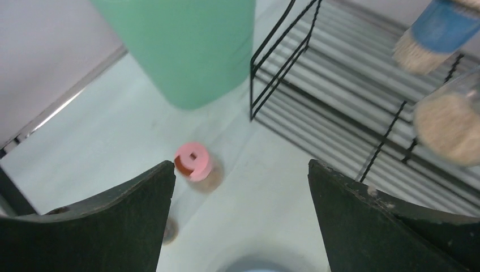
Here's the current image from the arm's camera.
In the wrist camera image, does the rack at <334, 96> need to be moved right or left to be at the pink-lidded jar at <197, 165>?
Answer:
left
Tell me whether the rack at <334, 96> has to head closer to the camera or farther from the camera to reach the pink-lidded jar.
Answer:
closer
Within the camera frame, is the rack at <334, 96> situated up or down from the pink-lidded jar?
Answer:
up
